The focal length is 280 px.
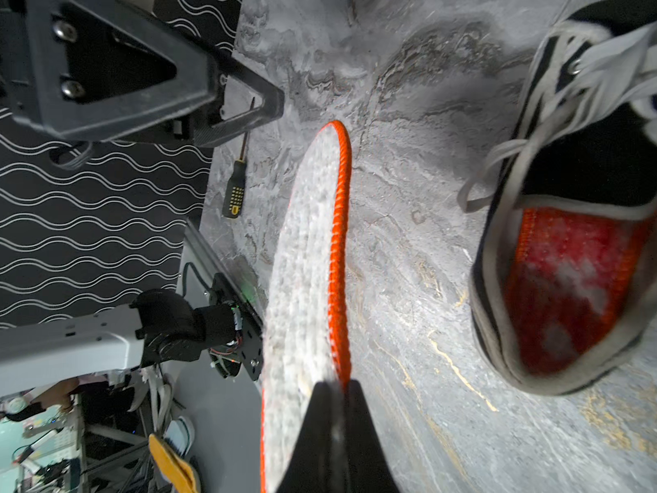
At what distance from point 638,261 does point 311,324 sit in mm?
162

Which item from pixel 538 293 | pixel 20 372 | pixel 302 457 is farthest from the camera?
pixel 20 372

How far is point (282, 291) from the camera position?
0.142 metres

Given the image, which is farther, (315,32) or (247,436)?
(247,436)

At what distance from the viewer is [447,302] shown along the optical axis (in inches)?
9.07

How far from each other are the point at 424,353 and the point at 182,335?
0.331 m

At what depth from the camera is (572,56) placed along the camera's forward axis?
0.450 feet

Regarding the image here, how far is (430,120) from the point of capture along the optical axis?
238 mm

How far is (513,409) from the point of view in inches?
7.79

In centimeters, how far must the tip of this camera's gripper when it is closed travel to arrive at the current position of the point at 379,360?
19.9

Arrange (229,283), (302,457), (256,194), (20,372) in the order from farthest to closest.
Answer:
(229,283), (256,194), (20,372), (302,457)

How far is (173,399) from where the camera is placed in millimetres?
706

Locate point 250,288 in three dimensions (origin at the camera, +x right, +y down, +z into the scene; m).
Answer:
(-0.129, 0.064, 0.463)

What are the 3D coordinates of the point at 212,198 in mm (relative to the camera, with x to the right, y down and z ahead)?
(-232, -90, 560)

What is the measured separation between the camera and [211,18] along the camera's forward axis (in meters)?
0.506

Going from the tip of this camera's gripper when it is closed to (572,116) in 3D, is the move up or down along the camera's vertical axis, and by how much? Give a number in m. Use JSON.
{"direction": "up", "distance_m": 0.103}

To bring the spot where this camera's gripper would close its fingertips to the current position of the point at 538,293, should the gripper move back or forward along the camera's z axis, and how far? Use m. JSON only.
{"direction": "forward", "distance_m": 0.067}

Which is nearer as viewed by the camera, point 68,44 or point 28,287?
point 68,44

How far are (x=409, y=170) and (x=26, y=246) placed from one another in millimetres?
664

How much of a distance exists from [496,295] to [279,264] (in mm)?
116

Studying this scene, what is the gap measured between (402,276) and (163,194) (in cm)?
55.8

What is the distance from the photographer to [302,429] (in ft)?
0.239

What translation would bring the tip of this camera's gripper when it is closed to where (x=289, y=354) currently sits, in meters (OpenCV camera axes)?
(-0.021, -0.005, 0.027)

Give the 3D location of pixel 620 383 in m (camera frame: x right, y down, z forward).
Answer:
(0.175, 0.076, 0.159)

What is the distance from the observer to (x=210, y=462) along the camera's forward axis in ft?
1.837

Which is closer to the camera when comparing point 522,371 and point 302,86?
point 522,371

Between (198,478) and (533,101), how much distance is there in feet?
2.524
